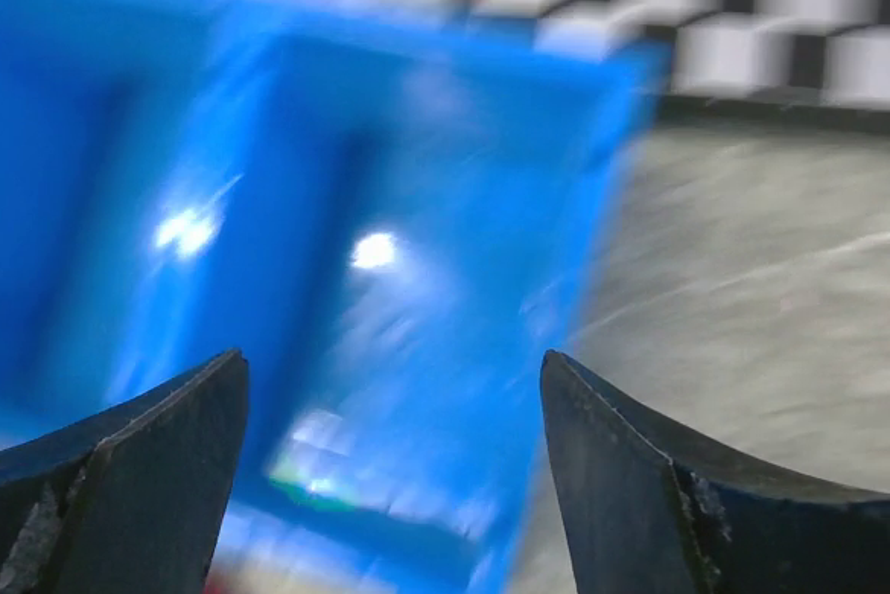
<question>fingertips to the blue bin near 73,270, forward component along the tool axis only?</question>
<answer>Approx. 15.5 centimetres</answer>
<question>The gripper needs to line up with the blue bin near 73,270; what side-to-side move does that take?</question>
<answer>20.2 centimetres left</answer>
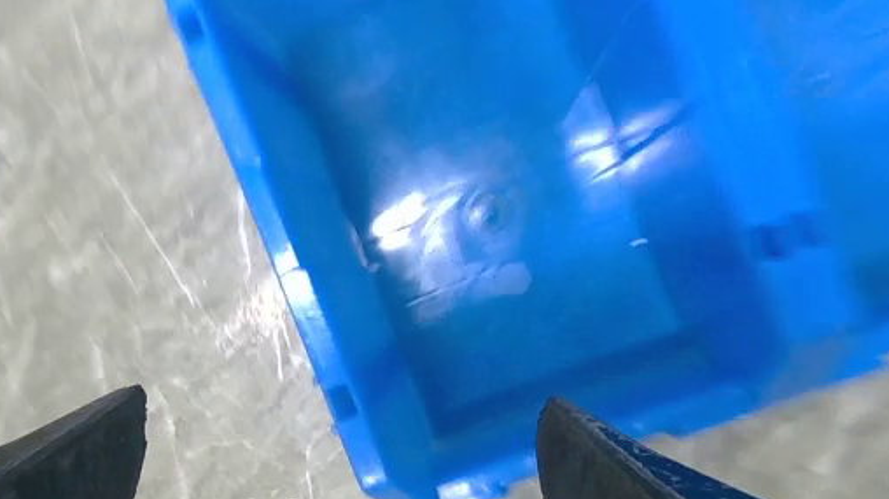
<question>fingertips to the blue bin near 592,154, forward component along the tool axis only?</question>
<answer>Approx. 18.1 centimetres</answer>
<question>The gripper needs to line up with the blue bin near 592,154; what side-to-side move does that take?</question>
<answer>10.7 centimetres right</answer>
